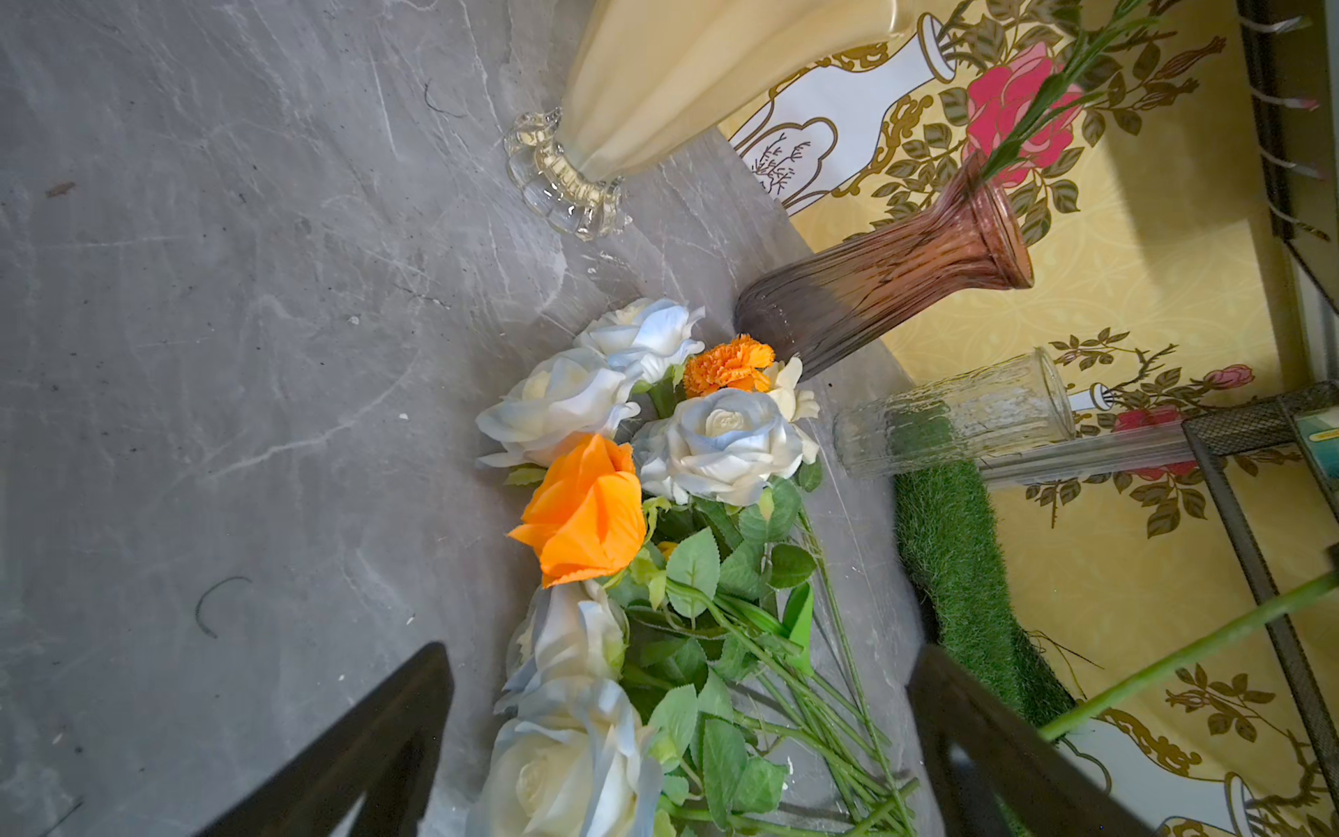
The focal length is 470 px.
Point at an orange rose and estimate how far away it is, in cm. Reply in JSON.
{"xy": [583, 524], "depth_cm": 20.0}
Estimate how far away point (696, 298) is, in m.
0.42
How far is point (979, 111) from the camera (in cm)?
48.7
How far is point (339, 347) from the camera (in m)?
0.23
